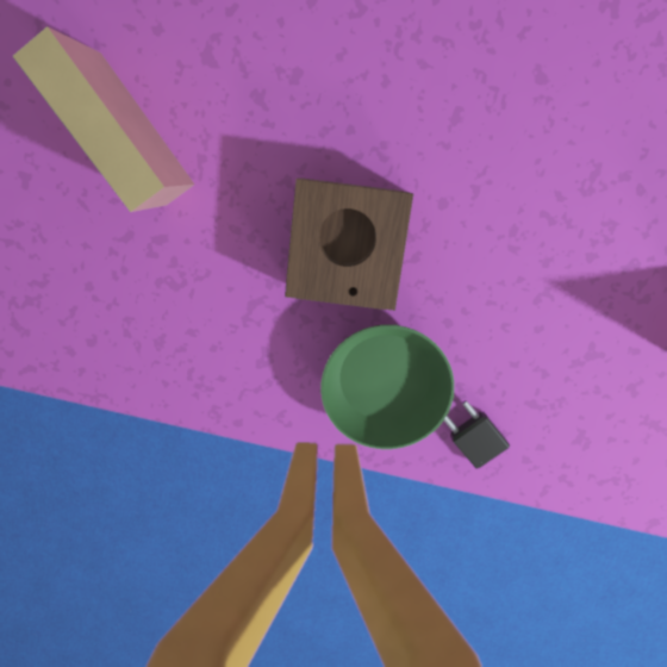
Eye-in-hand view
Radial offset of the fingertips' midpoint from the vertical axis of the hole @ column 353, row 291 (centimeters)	1.1 centimeters
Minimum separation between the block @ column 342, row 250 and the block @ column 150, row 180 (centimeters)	7.3 centimeters
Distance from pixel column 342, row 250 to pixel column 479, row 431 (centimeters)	17.3 centimeters
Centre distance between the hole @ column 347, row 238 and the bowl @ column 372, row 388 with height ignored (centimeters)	11.2 centimeters
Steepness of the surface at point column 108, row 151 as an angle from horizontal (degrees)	0°
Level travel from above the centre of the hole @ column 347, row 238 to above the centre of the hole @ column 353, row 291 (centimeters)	3.5 centimeters
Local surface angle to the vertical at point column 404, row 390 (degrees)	90°
